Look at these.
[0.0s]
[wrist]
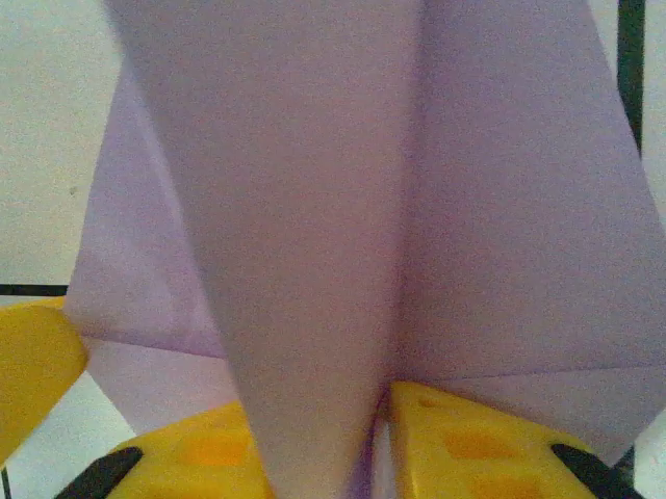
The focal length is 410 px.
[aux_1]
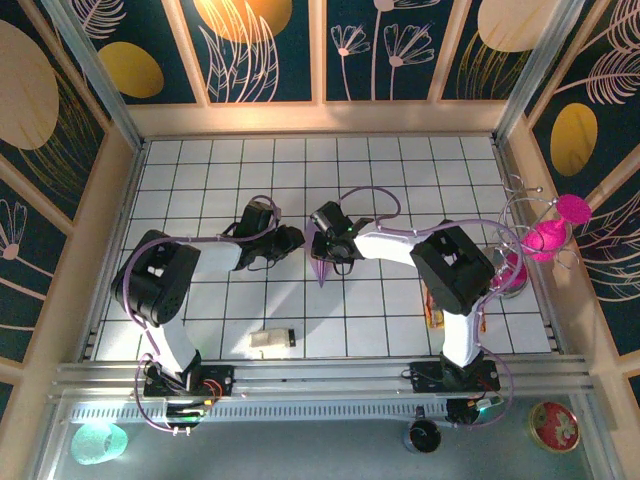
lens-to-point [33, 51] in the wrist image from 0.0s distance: 12.3 cm
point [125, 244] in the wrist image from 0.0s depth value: 12.0 cm
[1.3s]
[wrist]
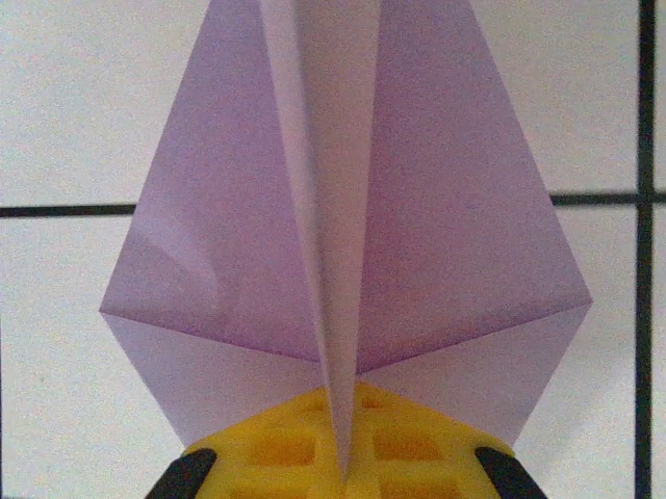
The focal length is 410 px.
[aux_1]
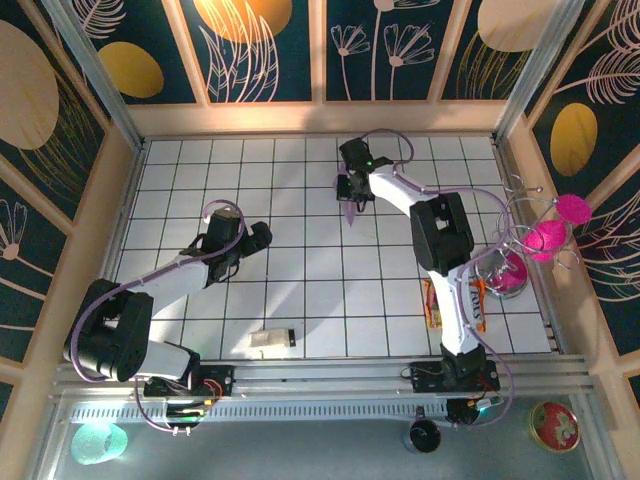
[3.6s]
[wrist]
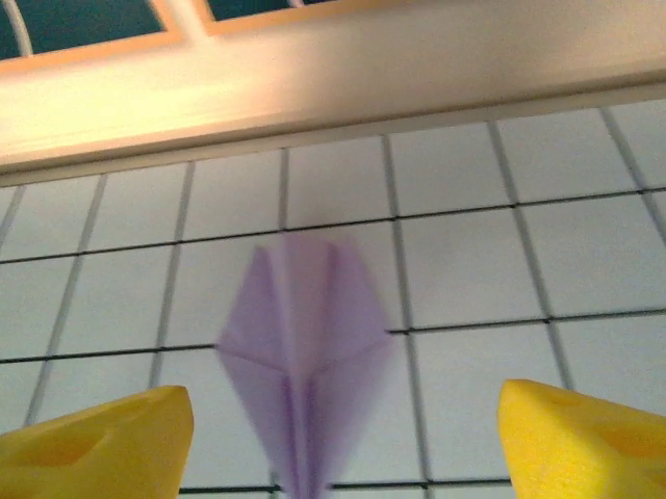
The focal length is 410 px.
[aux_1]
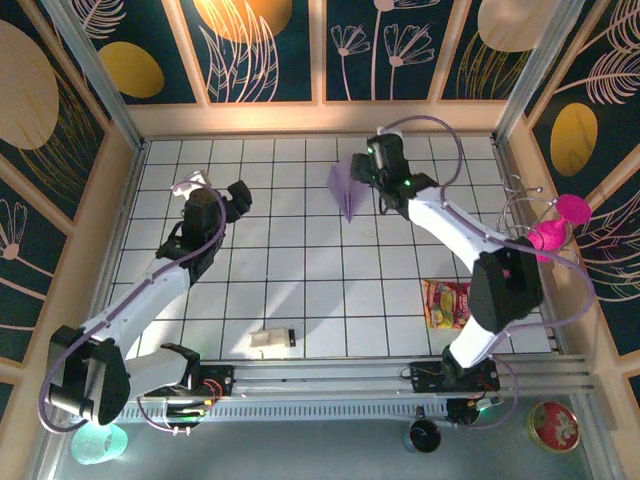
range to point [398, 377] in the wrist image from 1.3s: 11.3 cm
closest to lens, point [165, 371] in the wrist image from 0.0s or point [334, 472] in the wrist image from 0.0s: point [334, 472] in the wrist image from 0.0s
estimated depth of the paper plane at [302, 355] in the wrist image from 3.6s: 30.9 cm
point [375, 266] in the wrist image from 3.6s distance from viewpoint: 33.4 cm
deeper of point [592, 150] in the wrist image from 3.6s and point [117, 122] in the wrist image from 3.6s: point [117, 122] in the wrist image from 3.6s
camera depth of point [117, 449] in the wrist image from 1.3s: 13.3 cm
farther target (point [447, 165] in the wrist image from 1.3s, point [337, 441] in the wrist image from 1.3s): point [447, 165] in the wrist image from 1.3s
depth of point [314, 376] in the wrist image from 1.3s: 11.9 cm
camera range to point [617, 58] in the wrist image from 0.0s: 7.3 cm
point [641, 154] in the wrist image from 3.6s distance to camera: 34.5 cm
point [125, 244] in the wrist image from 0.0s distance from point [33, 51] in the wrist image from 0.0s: 6.6 cm
